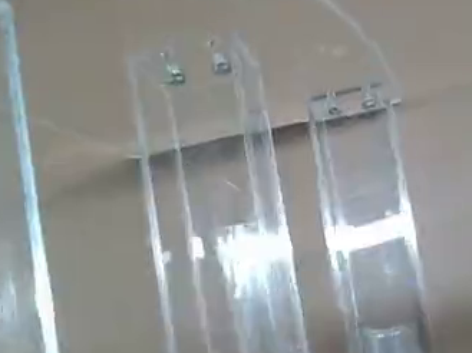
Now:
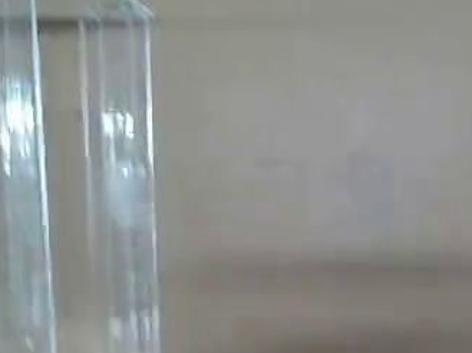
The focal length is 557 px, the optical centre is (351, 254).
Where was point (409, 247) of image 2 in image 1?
out of view
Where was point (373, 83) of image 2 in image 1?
out of view
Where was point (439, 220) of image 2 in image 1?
out of view
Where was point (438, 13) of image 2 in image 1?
out of view
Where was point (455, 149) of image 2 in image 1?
out of view
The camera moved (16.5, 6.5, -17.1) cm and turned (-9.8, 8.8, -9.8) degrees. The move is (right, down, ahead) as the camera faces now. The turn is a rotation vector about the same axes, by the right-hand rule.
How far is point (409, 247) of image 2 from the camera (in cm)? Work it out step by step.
In image 1: out of view, so can't triangulate
Depth ~ 48.7 cm
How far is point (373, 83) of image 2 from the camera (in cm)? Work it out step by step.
In image 1: out of view, so can't triangulate
Depth ~ 47.1 cm
